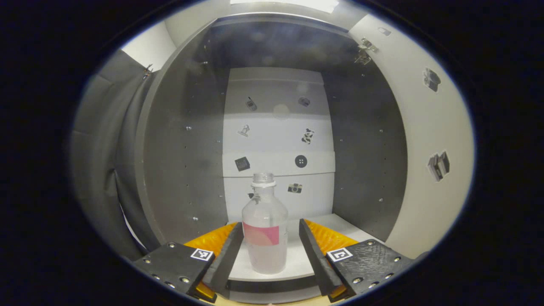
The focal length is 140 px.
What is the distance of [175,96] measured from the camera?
13.9 centimetres

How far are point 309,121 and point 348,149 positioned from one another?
0.171m

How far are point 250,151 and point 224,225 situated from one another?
0.275 m

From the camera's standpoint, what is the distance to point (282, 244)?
14.8 cm

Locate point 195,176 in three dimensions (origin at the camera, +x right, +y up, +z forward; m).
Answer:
(-0.136, -0.044, 0.217)

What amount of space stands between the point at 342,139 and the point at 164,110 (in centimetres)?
44.4

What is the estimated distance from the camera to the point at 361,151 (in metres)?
0.299

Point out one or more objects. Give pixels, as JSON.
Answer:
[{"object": "open cabinet door", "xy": [429, 140]}]

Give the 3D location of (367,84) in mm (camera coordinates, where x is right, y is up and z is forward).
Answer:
(237, 195, 225)

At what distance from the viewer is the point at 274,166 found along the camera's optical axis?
1.377ft

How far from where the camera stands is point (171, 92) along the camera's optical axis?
12.6 cm

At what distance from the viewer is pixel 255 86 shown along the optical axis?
0.442 m

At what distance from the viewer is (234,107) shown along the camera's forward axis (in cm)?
42.8

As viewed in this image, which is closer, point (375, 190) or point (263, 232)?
point (263, 232)

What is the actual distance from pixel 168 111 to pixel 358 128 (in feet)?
1.326

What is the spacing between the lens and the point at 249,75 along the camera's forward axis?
444 millimetres

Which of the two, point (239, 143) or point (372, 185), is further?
point (239, 143)

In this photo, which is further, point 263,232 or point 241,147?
point 241,147
